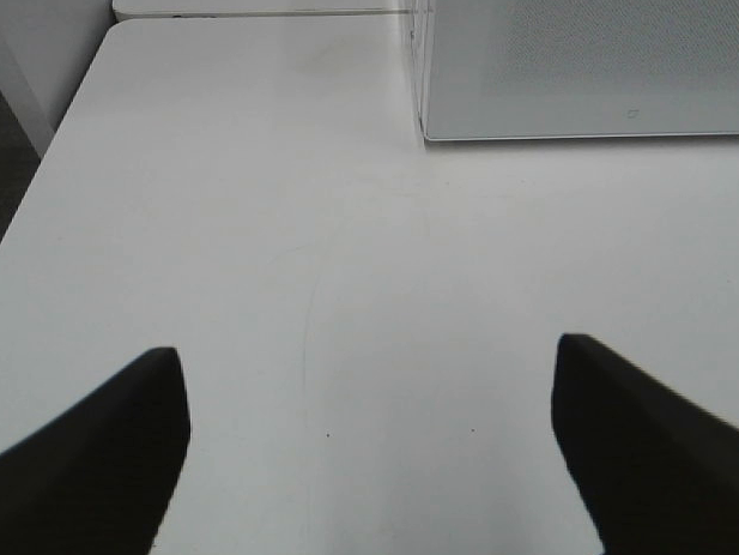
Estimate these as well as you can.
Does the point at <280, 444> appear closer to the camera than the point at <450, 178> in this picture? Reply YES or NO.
YES

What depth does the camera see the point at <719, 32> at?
~428 mm

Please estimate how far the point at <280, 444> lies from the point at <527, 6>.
~333 mm

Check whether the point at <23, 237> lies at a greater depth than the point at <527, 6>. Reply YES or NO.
YES

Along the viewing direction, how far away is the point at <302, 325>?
~419 mm

